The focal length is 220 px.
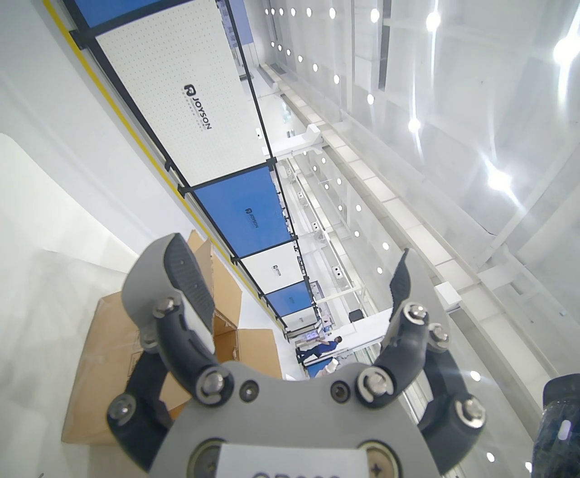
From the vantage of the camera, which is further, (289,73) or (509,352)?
(289,73)

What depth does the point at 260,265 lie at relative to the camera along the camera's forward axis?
406.6cm

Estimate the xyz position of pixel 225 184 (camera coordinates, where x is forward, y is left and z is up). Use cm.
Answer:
(268.5, 87.5, 68.7)

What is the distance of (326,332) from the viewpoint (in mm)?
6596

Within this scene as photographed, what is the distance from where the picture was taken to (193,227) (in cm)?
258.3

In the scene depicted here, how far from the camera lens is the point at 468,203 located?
492.6 cm

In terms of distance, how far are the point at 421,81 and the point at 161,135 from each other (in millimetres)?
5594

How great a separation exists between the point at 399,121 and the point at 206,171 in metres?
5.58

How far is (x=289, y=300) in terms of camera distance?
5352mm

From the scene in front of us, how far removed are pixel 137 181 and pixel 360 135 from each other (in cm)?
708.7

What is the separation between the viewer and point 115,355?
32.9 cm

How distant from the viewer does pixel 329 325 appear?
6788 mm

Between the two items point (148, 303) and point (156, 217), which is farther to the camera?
point (156, 217)

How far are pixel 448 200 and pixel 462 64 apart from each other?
2.90 metres

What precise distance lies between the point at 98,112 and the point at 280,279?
3.80m

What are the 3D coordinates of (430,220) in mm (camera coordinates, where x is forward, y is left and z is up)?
(6009, -3785, 523)

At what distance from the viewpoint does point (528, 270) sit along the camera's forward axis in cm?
384.7

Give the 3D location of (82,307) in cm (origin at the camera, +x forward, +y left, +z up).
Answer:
(36.5, 38.2, -12.2)

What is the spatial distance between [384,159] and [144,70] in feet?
21.30

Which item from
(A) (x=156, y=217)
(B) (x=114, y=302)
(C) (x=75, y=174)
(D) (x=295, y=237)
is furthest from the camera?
(D) (x=295, y=237)

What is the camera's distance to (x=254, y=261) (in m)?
3.93

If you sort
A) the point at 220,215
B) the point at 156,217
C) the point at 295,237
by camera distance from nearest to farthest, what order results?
1. the point at 156,217
2. the point at 220,215
3. the point at 295,237

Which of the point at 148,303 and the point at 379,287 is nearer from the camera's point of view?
the point at 148,303
